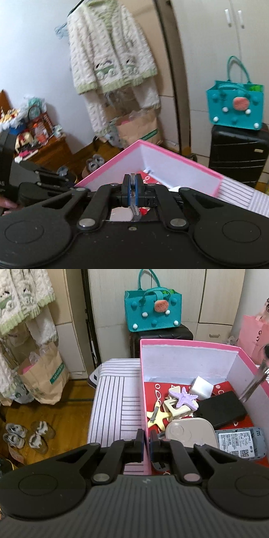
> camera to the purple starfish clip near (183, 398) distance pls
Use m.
0.244 m
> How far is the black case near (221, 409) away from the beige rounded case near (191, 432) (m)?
0.083 m
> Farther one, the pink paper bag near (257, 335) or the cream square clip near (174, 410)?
the pink paper bag
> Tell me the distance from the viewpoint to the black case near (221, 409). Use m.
0.236 m
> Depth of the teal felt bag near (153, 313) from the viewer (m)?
0.691 m
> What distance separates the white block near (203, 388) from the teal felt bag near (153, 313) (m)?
0.600 m
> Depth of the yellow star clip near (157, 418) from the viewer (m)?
0.253 m
